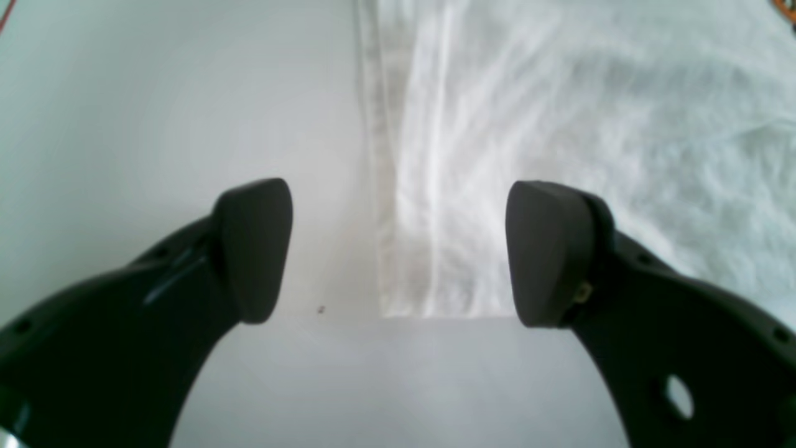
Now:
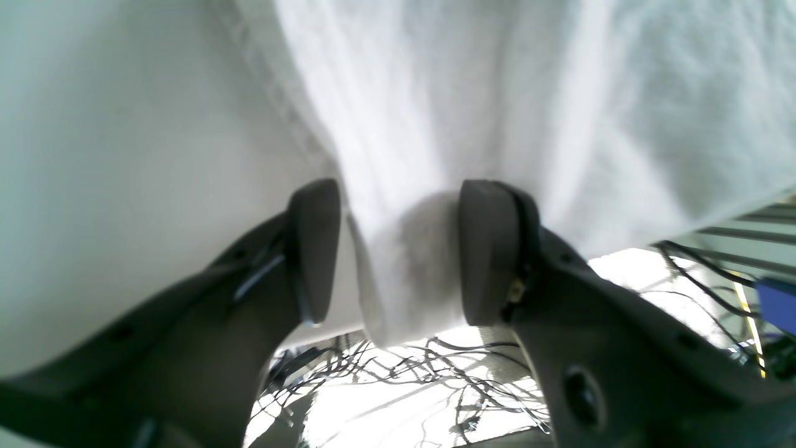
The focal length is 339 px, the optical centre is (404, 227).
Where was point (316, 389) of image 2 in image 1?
out of view
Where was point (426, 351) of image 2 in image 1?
out of view
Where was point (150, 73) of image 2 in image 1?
out of view
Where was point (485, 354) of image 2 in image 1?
out of view
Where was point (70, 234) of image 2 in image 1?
out of view
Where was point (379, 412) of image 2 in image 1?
out of view
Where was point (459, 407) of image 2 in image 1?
out of view
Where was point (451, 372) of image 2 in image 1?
out of view
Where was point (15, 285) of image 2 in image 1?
out of view
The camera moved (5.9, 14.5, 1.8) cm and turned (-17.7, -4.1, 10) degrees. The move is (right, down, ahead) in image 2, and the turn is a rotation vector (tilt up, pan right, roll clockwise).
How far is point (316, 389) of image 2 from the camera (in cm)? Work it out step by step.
Match in image 1: out of view, so can't triangulate
Depth by eye ≈ 92.4 cm
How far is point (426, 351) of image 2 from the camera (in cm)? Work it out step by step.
Match in image 1: out of view, so can't triangulate
Depth by eye ≈ 88.0 cm
